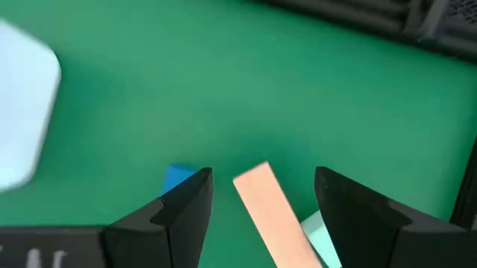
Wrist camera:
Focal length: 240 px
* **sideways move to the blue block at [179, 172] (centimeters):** left 5.6
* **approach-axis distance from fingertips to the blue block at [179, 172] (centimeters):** 6.6
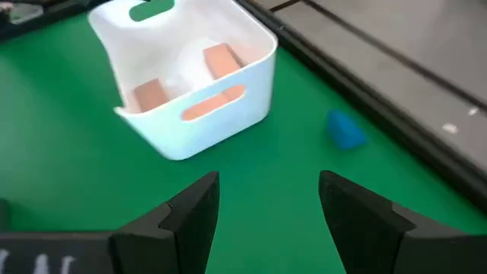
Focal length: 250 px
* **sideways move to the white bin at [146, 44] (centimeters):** left 13.9
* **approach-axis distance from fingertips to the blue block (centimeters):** 11.1
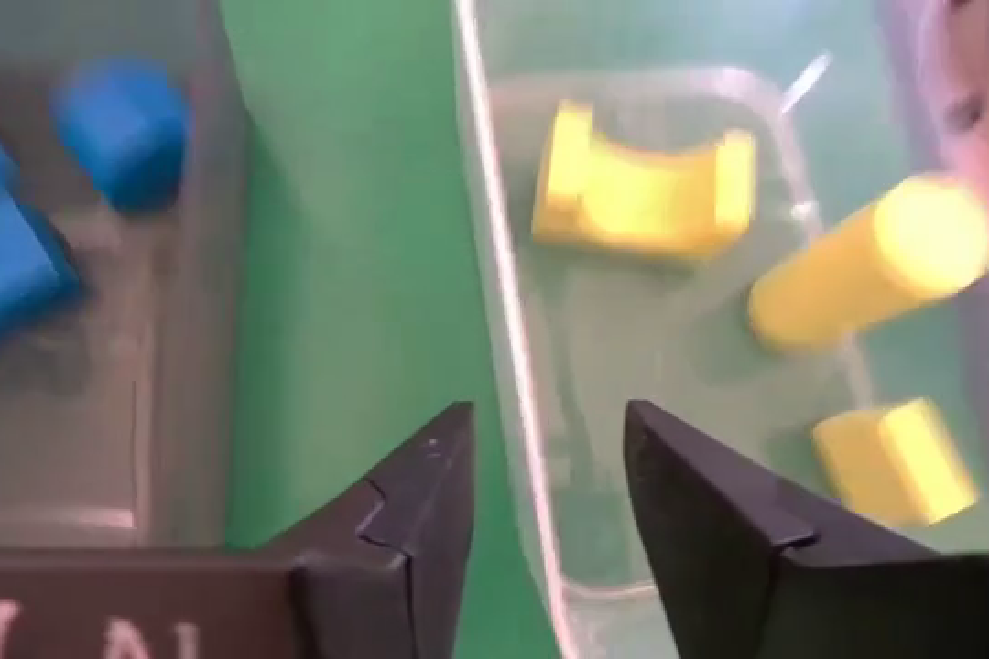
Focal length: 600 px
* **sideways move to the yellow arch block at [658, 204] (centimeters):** right 4.2
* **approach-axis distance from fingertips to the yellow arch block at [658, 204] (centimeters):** 9.6
